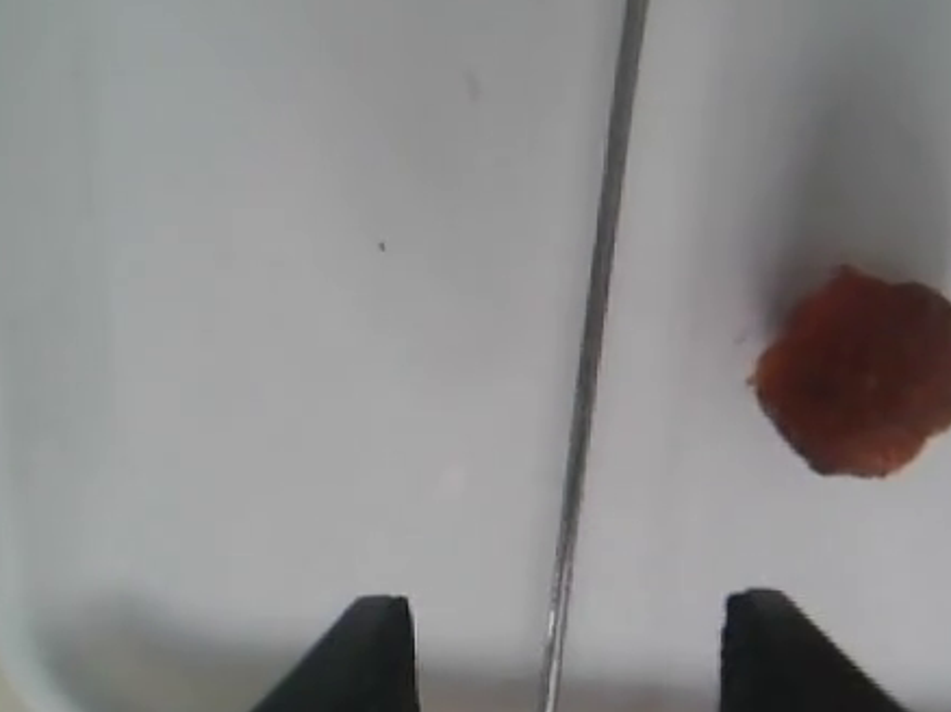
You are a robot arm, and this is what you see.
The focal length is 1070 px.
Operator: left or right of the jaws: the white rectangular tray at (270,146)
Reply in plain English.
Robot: Left, that's it.
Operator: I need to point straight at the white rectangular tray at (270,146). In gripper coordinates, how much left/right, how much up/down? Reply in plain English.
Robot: It's 39mm left and 52mm up in the gripper's frame.
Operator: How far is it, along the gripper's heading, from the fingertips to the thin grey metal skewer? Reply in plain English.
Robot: About 30mm along the axis.
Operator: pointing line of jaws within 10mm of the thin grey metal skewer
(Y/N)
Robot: N
